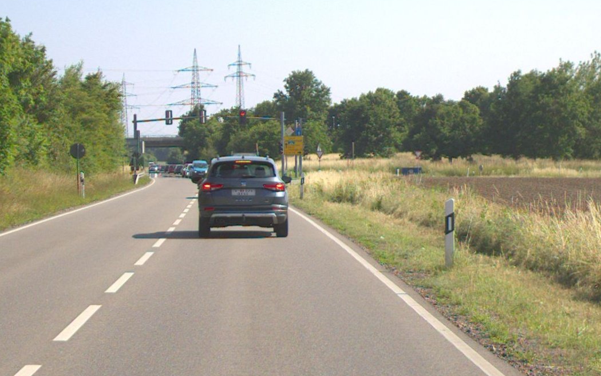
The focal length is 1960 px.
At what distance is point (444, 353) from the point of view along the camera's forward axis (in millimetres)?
15479

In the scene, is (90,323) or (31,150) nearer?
(90,323)

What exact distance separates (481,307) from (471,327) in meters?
1.71

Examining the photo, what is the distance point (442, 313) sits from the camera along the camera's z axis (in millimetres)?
19256

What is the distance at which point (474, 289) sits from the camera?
2338cm

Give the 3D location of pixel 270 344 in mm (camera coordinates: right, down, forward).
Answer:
(-246, 1274, 16100)

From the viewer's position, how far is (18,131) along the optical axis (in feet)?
250

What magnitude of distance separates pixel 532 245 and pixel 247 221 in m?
6.95

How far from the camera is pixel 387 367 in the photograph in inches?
563

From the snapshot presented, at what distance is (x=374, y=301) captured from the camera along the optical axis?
20.8 metres

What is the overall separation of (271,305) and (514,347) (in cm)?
449

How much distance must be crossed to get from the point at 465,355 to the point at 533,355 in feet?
1.83

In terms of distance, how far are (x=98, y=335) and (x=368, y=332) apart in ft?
7.80

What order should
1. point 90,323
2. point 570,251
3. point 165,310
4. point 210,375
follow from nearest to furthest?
point 210,375 → point 90,323 → point 165,310 → point 570,251

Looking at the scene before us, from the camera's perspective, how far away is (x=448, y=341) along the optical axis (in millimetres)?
16474

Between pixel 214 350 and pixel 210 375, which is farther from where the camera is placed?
pixel 214 350

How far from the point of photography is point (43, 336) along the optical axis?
54.6 feet

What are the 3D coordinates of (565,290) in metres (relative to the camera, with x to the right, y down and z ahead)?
(3.22, 1.24, 23.88)

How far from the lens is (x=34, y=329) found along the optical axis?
676 inches

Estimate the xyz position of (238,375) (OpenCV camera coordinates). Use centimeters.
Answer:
(-44, 131, 1378)

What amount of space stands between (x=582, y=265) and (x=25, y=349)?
12506mm

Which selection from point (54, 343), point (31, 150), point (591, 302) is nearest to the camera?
point (54, 343)

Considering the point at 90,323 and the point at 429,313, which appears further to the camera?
the point at 429,313
